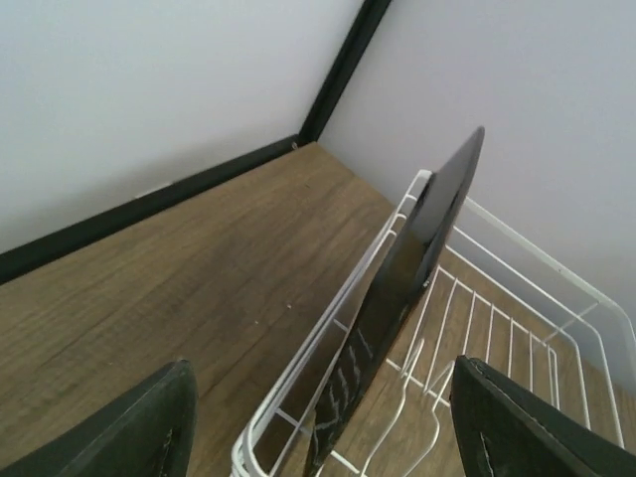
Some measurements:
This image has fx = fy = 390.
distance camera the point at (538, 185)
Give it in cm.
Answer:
56.4 centimetres.
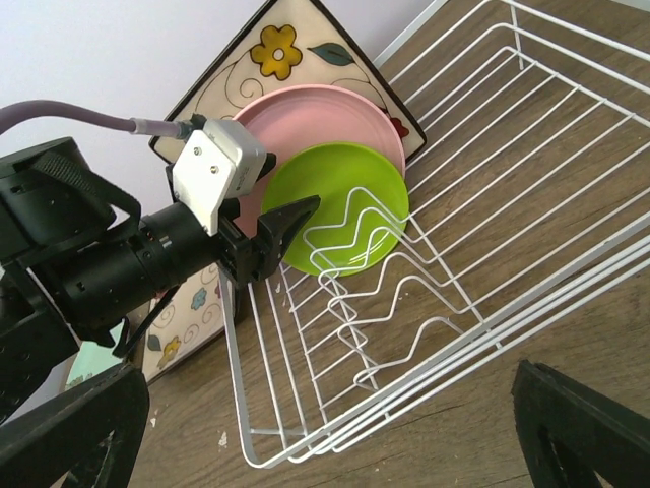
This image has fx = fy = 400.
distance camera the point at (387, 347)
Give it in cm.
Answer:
39.1 centimetres.
